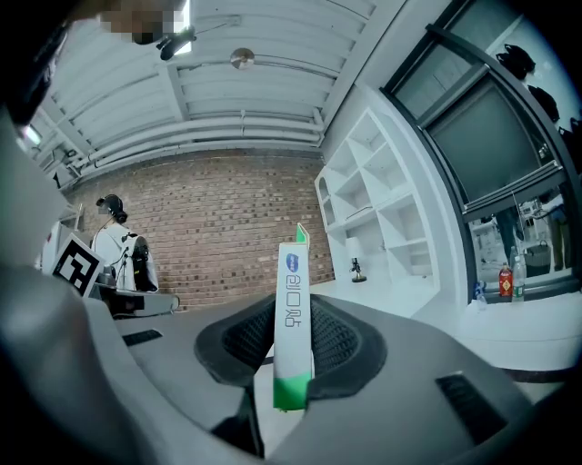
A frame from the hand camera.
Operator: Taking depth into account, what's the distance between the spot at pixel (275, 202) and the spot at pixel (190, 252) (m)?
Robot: 1.089 m
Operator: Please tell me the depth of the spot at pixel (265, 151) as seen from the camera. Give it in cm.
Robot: 175.4 cm
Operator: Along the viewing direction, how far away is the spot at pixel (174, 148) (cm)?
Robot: 131.7 cm
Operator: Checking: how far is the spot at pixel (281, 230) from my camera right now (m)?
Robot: 1.516 m
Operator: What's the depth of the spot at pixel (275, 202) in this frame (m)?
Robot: 1.588 m
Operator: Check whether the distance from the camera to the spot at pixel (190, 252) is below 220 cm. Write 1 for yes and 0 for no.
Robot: 1
